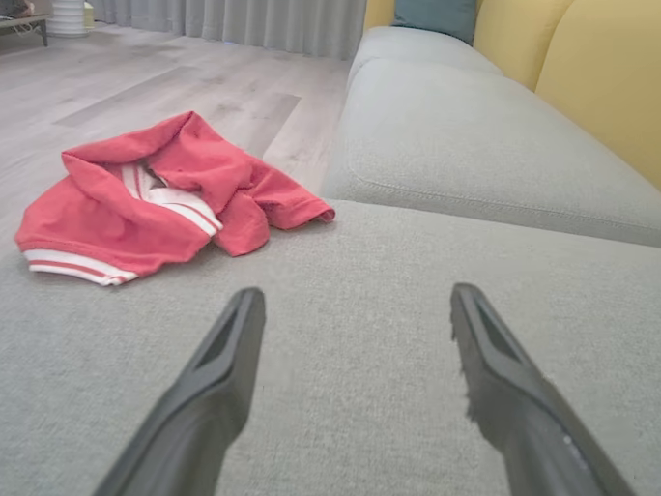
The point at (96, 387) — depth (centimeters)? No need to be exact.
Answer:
Somewhere near 25 centimeters.
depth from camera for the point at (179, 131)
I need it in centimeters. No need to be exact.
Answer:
About 41 centimeters.
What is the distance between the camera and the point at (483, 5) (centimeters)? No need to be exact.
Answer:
It's about 245 centimeters away.
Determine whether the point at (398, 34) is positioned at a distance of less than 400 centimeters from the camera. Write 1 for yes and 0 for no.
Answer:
1
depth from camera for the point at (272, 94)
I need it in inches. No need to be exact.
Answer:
94 inches or so.
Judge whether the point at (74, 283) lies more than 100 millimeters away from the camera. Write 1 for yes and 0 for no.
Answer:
1
